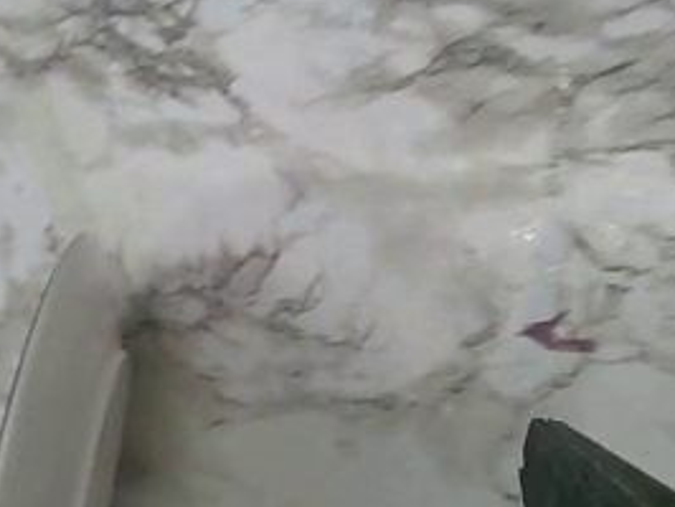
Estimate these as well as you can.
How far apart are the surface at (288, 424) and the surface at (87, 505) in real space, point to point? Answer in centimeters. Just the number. 9
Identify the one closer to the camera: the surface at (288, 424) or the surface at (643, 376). surface at (643, 376)
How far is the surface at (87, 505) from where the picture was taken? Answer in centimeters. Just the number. 40
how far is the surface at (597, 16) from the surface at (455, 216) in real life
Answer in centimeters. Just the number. 9
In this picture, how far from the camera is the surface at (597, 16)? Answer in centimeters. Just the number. 35
